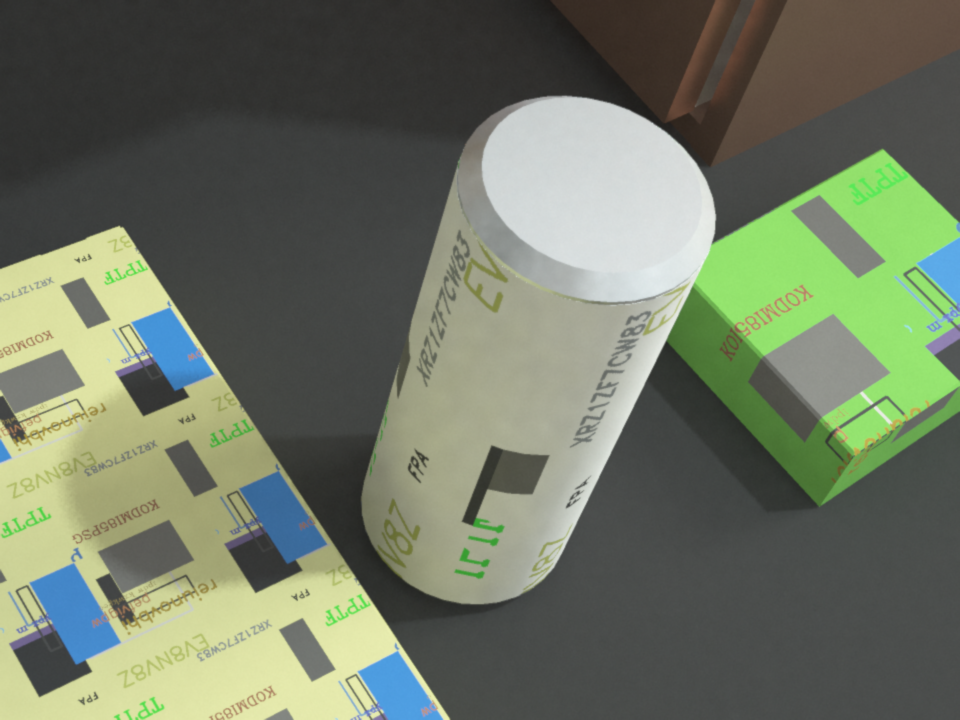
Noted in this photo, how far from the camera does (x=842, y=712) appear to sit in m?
0.465

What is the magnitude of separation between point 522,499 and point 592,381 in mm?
47

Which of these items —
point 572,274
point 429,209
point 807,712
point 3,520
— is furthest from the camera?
point 429,209

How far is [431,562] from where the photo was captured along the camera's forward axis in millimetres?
443

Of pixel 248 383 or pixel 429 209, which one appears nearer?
pixel 248 383

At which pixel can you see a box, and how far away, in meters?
(833,324), 0.502 meters

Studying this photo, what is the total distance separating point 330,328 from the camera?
50.0 cm

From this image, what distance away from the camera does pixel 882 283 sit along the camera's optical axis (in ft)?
1.687

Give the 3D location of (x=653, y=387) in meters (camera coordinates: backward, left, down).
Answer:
(-0.511, -0.048, 0.008)

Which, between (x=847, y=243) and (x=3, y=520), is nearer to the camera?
(x=3, y=520)

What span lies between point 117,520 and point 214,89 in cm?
16.7

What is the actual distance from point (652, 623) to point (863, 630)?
0.057 m

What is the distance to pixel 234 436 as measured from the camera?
43.9 cm

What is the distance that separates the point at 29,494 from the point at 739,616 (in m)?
0.180

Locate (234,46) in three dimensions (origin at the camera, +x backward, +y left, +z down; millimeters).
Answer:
(-552, 73, -93)

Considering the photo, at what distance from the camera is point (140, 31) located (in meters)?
0.548

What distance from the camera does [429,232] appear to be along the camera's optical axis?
52.7cm

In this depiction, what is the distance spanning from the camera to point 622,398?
0.393 m
